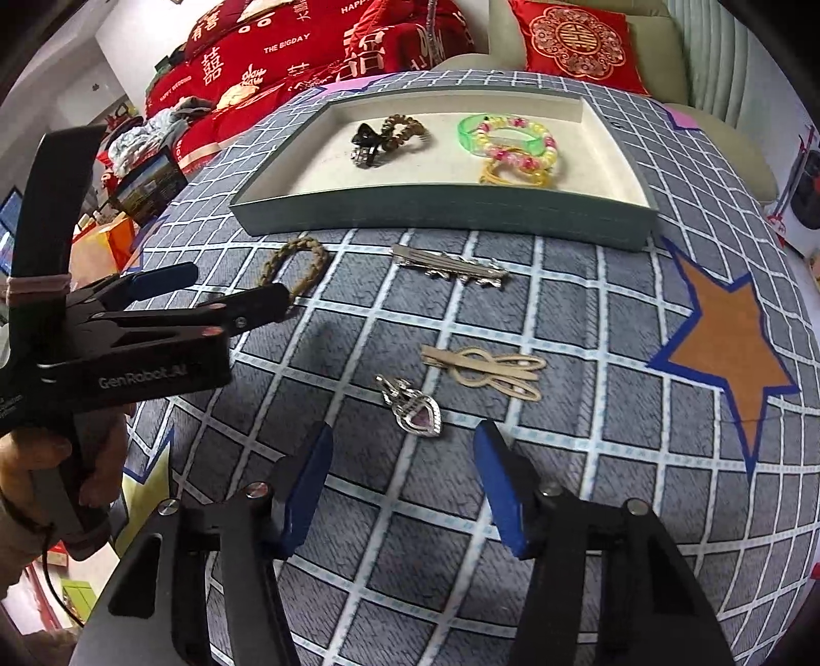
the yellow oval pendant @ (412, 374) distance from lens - not in frame
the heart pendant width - 0.017 m
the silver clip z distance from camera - 0.163 m
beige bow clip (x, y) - (485, 368)
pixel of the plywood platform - not in the image
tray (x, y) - (440, 210)
